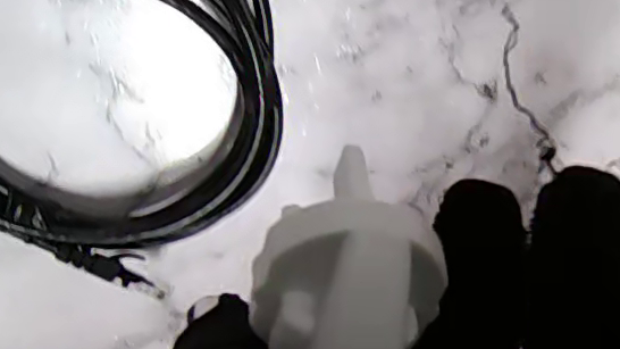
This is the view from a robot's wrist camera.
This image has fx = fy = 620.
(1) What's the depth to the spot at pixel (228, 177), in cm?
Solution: 26.2 cm.
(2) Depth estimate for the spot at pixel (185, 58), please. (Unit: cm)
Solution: The camera is 24.9 cm from the spot at pixel (185, 58).
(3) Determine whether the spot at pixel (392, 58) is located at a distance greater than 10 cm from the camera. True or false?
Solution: True
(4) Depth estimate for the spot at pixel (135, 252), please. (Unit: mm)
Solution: Maybe 286 mm.
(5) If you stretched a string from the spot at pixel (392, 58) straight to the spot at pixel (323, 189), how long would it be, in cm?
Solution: Estimated: 6.7 cm.
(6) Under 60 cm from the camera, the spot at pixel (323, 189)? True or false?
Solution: True
